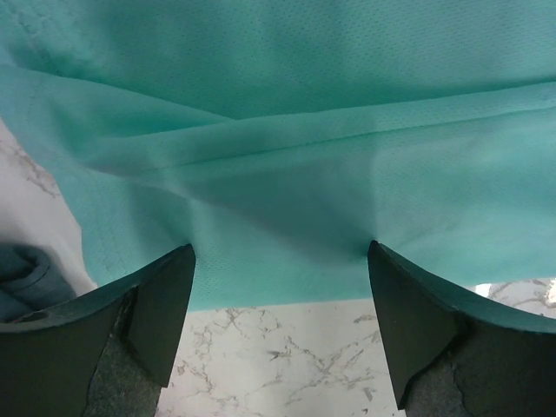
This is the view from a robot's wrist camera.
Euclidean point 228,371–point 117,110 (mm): 191
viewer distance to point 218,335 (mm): 212
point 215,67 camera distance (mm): 117
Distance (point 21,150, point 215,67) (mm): 88
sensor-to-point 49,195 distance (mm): 148
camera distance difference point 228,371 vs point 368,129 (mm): 113
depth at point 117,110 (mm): 119
